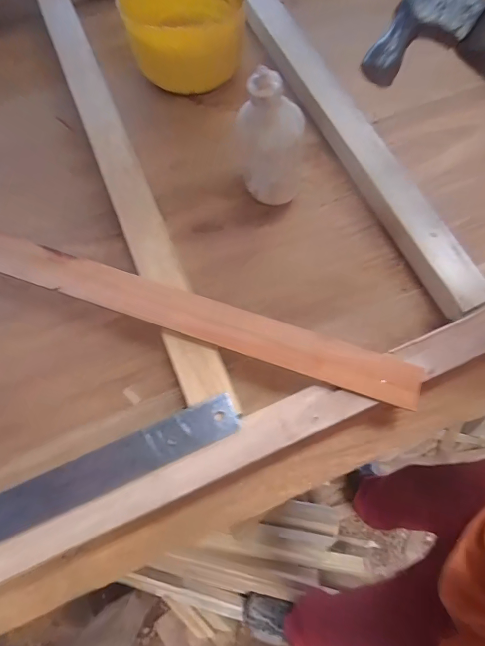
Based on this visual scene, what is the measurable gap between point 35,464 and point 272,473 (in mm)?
241

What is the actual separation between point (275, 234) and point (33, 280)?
27.9cm

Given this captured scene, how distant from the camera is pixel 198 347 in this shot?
0.386 meters

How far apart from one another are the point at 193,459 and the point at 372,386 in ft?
0.589

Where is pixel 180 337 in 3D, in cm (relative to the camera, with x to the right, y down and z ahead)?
(-6.3, 1.4, 38.9)

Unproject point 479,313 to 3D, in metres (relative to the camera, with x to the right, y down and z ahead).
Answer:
(0.252, -0.011, 0.392)

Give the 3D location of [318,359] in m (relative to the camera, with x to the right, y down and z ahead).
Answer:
(0.075, 0.035, 0.366)

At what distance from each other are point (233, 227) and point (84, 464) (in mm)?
308

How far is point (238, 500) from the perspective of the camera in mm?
375

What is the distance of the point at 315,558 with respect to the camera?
1.150 meters

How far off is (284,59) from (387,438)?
50.7 centimetres

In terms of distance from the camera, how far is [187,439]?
35.6cm

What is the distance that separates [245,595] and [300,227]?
3.777ft

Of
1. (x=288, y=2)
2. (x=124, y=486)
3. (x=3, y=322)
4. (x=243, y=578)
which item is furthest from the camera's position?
(x=243, y=578)

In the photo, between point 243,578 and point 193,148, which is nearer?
point 193,148

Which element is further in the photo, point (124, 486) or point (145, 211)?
point (145, 211)

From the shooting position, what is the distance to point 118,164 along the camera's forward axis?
0.463 metres

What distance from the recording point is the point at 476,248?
1.530 feet

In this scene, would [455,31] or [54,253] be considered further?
[54,253]

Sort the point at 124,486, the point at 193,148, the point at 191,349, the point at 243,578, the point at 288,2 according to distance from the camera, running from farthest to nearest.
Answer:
the point at 243,578 > the point at 288,2 > the point at 193,148 > the point at 191,349 > the point at 124,486

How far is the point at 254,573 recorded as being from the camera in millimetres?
1142

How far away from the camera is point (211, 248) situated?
1.532 ft

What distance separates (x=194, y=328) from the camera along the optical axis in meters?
0.383
